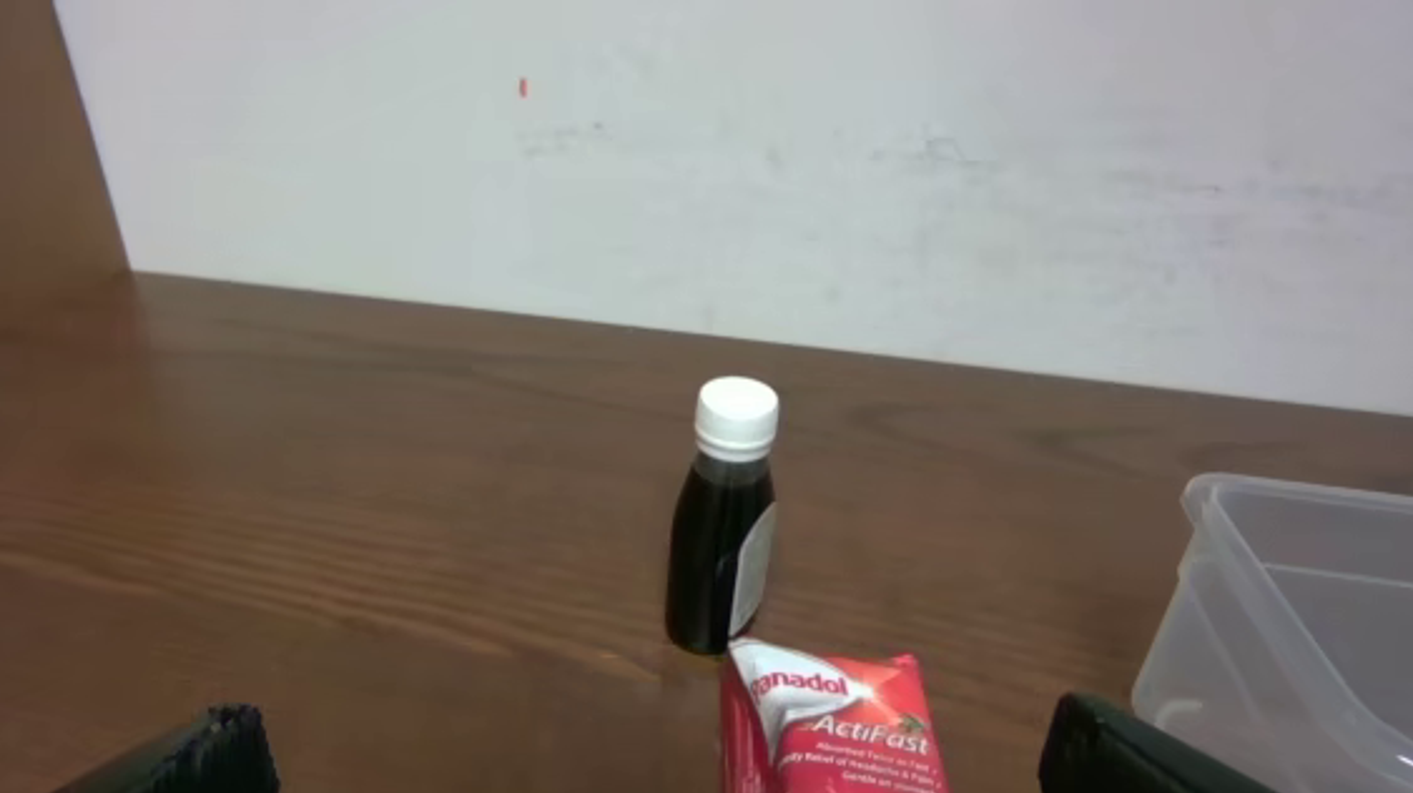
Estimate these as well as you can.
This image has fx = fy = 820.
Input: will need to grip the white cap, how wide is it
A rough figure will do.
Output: roughly 29 millimeters
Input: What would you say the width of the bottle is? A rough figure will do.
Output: roughly 39 millimeters
